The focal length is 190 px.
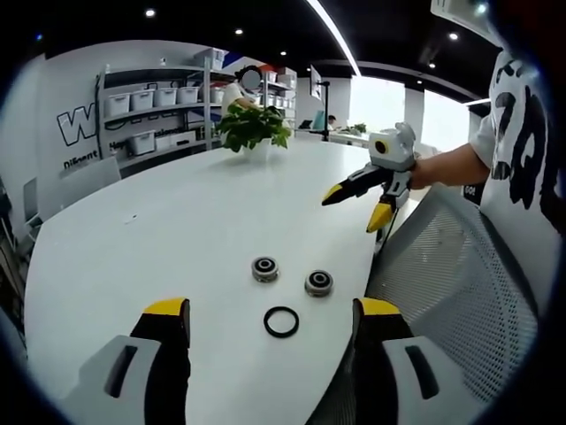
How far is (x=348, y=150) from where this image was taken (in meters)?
1.421

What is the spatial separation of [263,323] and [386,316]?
181 mm

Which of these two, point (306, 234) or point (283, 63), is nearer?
point (306, 234)

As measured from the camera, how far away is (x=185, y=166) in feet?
2.973

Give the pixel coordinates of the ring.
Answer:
(280, 321)

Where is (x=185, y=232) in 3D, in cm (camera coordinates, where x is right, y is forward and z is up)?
(-21.3, 38.7, -3.9)

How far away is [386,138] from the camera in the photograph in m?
0.245

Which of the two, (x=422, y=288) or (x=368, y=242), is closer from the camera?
(x=422, y=288)

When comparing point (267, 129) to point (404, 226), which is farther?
point (267, 129)

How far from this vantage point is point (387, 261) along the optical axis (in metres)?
0.305

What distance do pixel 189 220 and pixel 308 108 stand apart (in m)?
5.753

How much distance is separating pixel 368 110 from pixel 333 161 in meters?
4.872

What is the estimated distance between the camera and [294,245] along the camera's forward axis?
1.183 feet

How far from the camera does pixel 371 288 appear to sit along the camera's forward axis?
0.947 ft

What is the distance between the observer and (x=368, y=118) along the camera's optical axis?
4441 mm

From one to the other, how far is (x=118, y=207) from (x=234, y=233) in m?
0.502

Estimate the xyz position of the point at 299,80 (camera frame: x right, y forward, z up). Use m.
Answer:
(0.648, 4.844, 4.321)

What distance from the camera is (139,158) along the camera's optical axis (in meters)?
1.663
